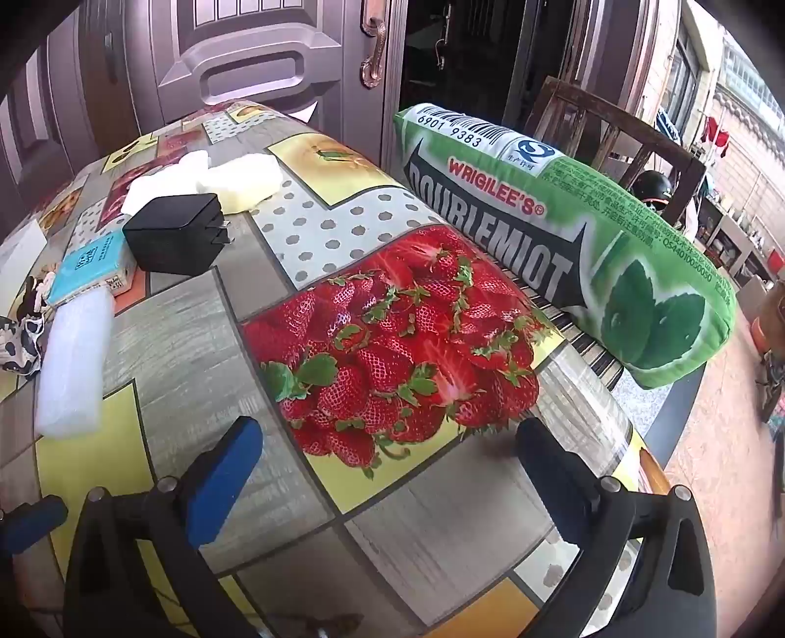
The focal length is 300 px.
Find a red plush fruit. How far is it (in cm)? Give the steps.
Pixel: (353, 446)
Edge pixels: (328, 447), (375, 447)
Apparent span = 375 - 328 = 47 px
True span ≈ 1.8 cm
Depth = focal length · true span / apparent span = 300 · 1.8 / 47 = 11.5 cm
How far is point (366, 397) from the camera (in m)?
0.120
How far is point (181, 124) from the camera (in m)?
0.368
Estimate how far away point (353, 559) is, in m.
0.083
